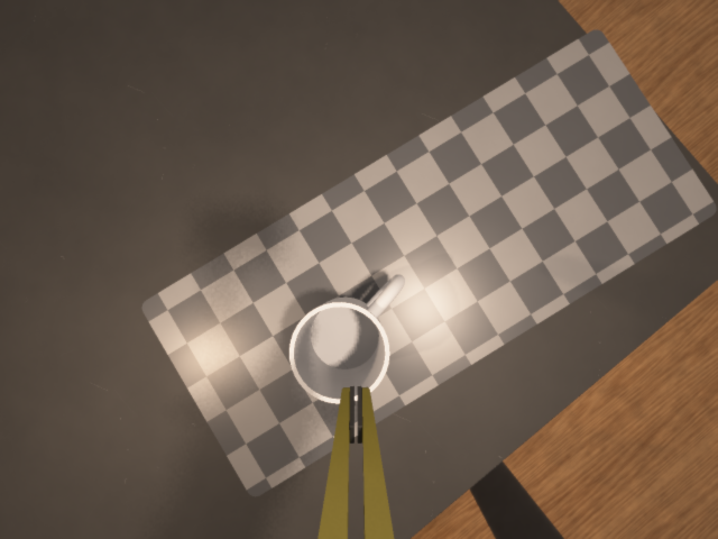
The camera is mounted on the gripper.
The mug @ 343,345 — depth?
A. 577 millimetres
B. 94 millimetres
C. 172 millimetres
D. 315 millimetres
D.
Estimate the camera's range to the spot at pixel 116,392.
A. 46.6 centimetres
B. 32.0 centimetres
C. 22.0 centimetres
B.
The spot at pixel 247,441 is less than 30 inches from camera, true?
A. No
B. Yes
B.
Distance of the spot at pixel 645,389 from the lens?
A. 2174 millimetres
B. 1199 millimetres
B.
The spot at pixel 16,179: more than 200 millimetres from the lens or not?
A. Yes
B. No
A.
